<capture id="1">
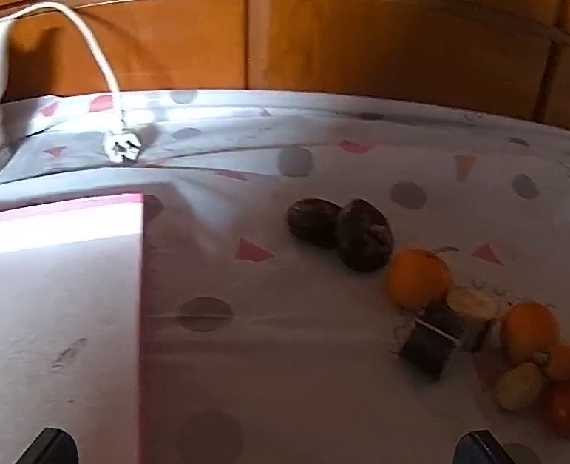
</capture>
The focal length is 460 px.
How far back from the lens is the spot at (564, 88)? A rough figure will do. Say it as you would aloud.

Five hundred twenty-six millimetres

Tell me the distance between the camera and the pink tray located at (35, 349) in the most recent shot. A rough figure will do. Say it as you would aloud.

Two hundred thirteen millimetres

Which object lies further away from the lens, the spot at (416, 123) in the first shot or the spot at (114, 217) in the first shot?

The spot at (416, 123) in the first shot

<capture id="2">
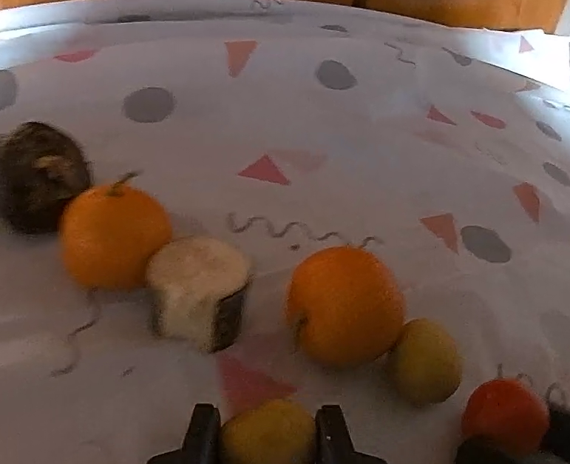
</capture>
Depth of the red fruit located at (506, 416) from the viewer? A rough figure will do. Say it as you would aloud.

One hundred twenty-two millimetres

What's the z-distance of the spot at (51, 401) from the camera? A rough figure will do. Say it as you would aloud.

One hundred fifteen millimetres

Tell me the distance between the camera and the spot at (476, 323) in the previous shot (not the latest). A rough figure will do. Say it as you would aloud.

Two hundred thirty-four millimetres

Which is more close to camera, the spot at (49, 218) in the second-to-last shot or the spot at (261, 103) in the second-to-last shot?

The spot at (49, 218) in the second-to-last shot

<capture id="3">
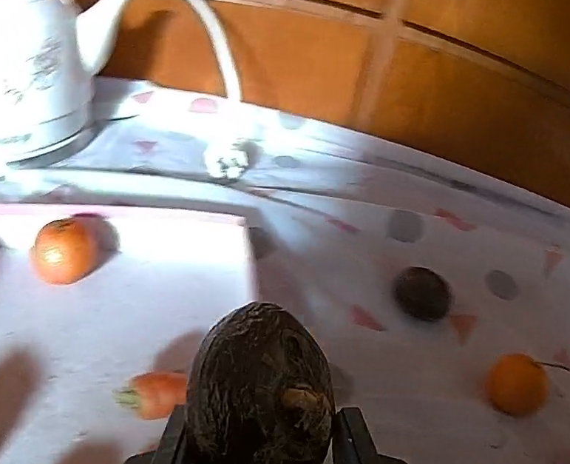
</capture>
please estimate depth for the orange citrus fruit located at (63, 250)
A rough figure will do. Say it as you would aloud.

Two hundred thirty-one millimetres

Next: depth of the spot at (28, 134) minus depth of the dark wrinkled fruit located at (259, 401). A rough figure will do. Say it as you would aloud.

Two hundred forty-one millimetres

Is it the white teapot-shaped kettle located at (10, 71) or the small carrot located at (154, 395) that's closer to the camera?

The small carrot

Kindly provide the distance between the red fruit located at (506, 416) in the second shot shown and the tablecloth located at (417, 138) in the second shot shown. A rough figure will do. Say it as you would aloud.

Two hundred twelve millimetres

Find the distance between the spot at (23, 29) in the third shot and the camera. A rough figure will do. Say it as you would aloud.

Two hundred ninety-seven millimetres

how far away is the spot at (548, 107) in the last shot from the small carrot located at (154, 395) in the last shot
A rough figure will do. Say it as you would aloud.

Five hundred twenty millimetres

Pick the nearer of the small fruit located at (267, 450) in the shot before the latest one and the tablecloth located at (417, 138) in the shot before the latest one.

The small fruit

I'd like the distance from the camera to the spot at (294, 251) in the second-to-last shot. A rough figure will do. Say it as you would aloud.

One hundred eighty-seven millimetres

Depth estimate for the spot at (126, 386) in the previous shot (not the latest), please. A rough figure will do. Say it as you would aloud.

One hundred twenty-five millimetres

